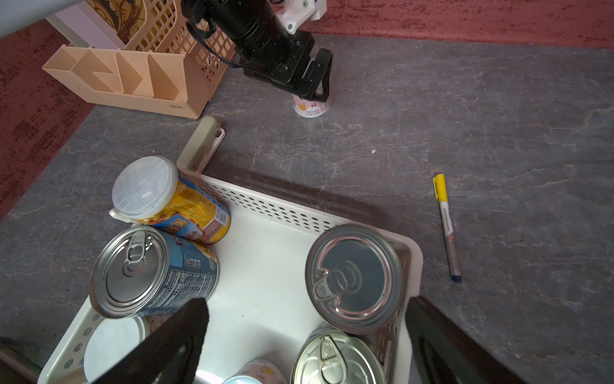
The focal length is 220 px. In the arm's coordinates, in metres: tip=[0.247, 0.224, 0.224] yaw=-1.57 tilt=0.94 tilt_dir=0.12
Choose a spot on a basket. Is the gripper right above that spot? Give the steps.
Basket: at (265, 317)
Going straight down, the gripper lands at: (323, 308)
Gap right in the image ≈ -0.086 m
Gap up in the image ≈ -0.013 m
Image right, in the arm's axes = (cos(yaw), sin(yaw)) = (cos(-1.57), sin(-1.57)) = (0.001, -1.000)
Image up, in the arm's axes = (-sin(yaw), cos(yaw)) = (1.000, 0.001)
Move = gap right × image right + gap up × image up = -0.086 × (0.001, -1.000) + (-0.013) × (1.000, 0.001) = (-0.013, 0.086) m
Goal = tip + move = (0.247, 0.224) + (-0.013, 0.086) = (0.234, 0.310) m
Length of the move = √((-0.013)² + 0.086²) = 0.087 m
Lined up (within 0.02 m)? 0.087 ≥ 0.02, so no
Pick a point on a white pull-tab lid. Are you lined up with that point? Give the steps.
White pull-tab lid: at (145, 183)
Going straight down, the gripper lands at: (323, 308)
Gap right in the image ≈ -0.177 m
Gap up in the image ≈ 0.105 m
Image right, in the arm's axes = (cos(yaw), sin(yaw)) = (cos(-1.57), sin(-1.57)) = (0.001, -1.000)
Image up, in the arm's axes = (-sin(yaw), cos(yaw)) = (1.000, 0.001)
Move = gap right × image right + gap up × image up = -0.177 × (0.001, -1.000) + 0.105 × (1.000, 0.001) = (0.105, 0.177) m
Goal = tip + move = (0.247, 0.224) + (0.105, 0.177) = (0.352, 0.401) m
Length of the move = √(0.105² + 0.177²) = 0.206 m
Lined up (within 0.02 m)? 0.206 ≥ 0.02, so no
